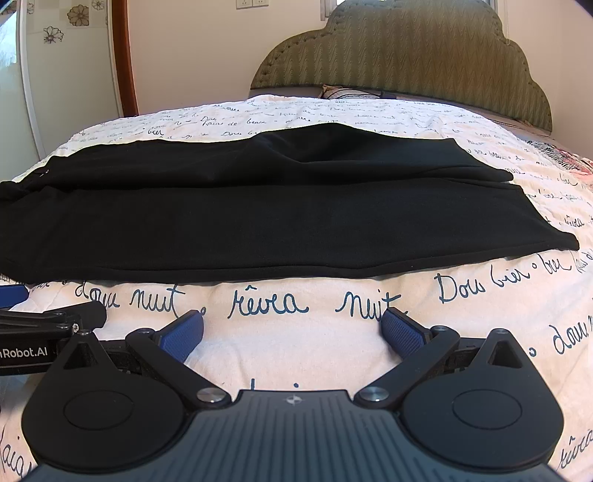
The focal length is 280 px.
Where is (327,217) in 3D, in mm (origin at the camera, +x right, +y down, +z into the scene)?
(24, -24, 196)

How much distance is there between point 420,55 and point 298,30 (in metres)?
0.669

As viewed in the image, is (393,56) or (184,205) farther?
(393,56)

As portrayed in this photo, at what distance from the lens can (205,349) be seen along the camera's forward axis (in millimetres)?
124

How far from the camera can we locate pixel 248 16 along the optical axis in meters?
1.045

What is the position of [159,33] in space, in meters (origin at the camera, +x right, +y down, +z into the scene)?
(-0.751, -1.213, 1.054)

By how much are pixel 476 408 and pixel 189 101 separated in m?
1.688

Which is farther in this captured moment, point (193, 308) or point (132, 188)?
point (132, 188)

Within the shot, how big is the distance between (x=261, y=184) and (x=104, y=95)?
4.988ft

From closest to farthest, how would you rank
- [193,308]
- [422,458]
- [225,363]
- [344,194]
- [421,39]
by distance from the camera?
1. [422,458]
2. [225,363]
3. [193,308]
4. [344,194]
5. [421,39]

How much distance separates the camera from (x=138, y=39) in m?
1.055

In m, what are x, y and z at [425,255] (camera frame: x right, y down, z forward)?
(0.086, 0.003, 0.167)

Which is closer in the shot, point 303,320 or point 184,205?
point 303,320

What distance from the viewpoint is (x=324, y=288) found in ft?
0.503

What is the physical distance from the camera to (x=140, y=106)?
132.3cm

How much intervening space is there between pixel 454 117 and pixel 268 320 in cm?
70.7

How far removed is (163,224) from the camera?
180 mm

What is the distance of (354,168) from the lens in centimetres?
24.0

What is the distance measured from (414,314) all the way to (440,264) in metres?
0.045

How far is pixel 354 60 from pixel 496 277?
56.91 inches

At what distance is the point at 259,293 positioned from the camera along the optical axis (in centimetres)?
15.1

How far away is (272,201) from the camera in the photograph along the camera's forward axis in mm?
209

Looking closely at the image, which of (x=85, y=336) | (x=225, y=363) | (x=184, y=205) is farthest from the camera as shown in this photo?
(x=184, y=205)
